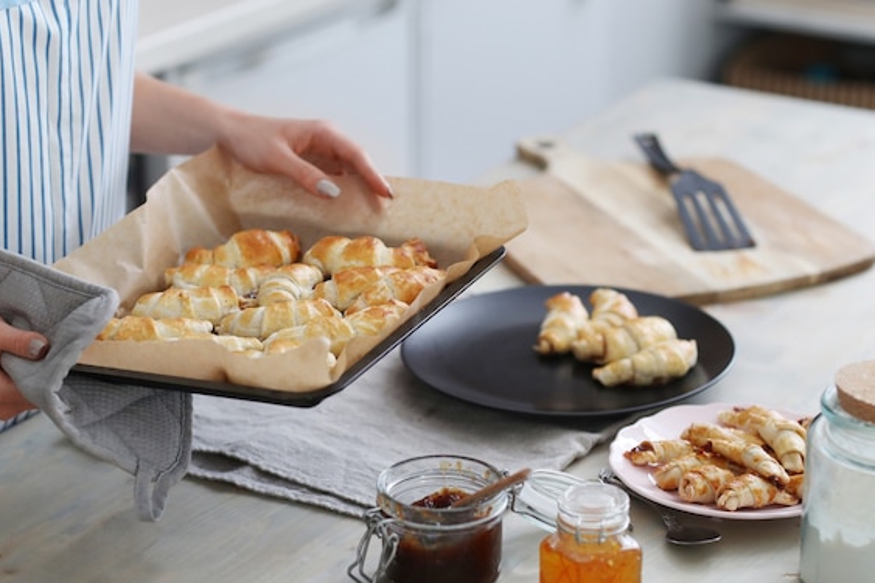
- real distance the parchment paper at (297, 210) to the baking tray at (311, 394): 0.38 meters.
- depth reading for the gray oven mitt: 1.51 meters.
- the tray of croissants at (283, 280) z distance from camera: 1.67 meters.
- depth at the parchment paper: 1.81 meters.
- closer: the gray kitchen towel at (370, 437) or the baking tray at (311, 394): The baking tray.
- the tray of croissants at (283, 280) / the gray oven mitt at (86, 398) distance: 0.23 meters.
